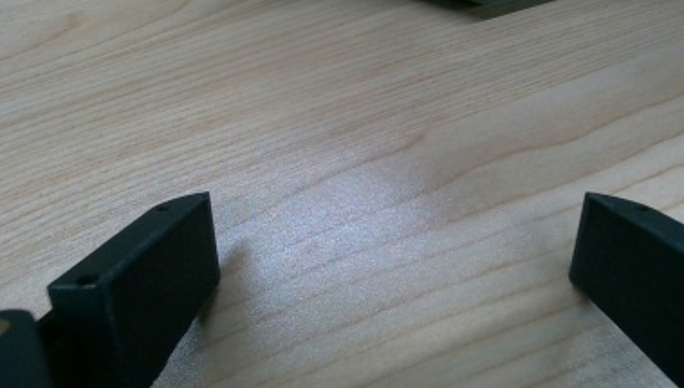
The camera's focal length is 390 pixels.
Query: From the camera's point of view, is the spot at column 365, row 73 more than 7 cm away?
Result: yes
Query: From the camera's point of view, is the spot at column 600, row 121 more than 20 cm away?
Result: no
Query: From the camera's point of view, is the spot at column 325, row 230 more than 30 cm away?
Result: no
